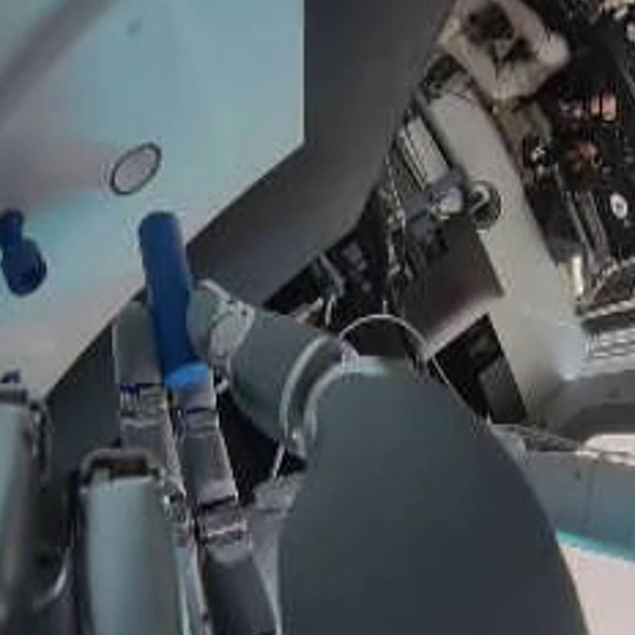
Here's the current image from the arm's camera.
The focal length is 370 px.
[request] What is the true 3D distance from pixel [463, 201] to pixel [160, 42] in mm?
[reply] 1622
[request] How far does pixel [608, 543] lie from the point of view of this shot in mm?
[reply] 307
[request] Give me the difference in range between pixel [420, 231] and pixel [351, 214], the first being farther. In mm, please.
[reply] 1011
[request] Does the gap between the lens and pixel [455, 272] exceed 3000 millimeters?
[reply] Nope
[request] Between pixel [160, 42] and pixel [190, 195], which is further from where the shot was taken?
[reply] pixel [190, 195]
[request] At what distance from the camera does pixel [463, 201] appear in mm?
[reply] 1535
[request] Q: distance between pixel [351, 214] and pixel [190, 195] in mm?
[reply] 399
[request] What's the 3D distance pixel [608, 543] to pixel [455, 272] in mm?
[reply] 1288
